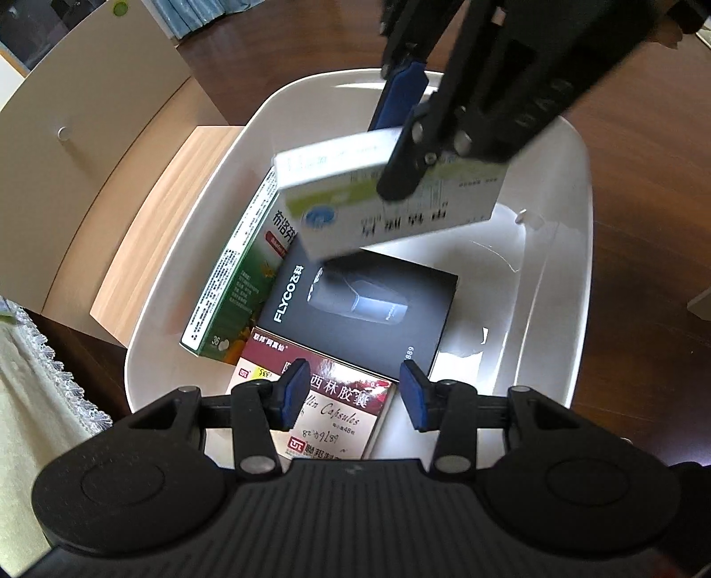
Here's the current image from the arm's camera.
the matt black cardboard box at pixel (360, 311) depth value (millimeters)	210
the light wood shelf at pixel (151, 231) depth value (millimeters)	353
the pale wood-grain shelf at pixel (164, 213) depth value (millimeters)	357
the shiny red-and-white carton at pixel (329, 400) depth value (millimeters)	193
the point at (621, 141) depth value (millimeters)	575
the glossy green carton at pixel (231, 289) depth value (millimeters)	194
